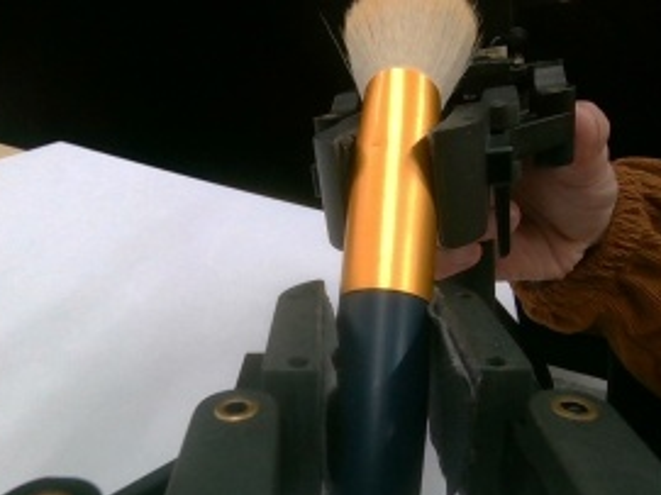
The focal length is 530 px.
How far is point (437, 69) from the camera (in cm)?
10.5
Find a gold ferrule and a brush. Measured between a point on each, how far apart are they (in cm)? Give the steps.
Gold ferrule: pixel (391, 213), depth ≈ 8.9 cm
Brush: pixel (408, 37), depth ≈ 10.1 cm
Offset across the image ≈ 3.6 cm
Depth offset = 10.1 - 8.9 = 1.2 cm
Distance = sqrt(offset across the image^2 + depth offset^2) = sqrt(3.6^2 + 1.2^2) = 3.8 cm
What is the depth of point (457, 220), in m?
0.098
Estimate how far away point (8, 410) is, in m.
0.238
